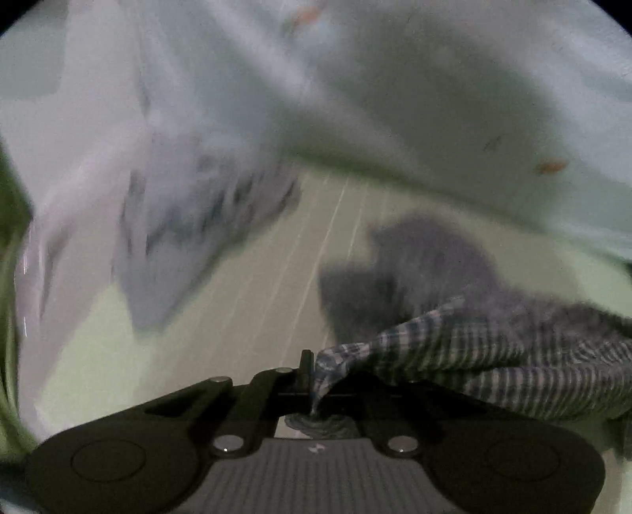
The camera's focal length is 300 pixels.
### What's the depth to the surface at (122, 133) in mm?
549

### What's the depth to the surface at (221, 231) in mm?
412

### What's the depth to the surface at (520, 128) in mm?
339

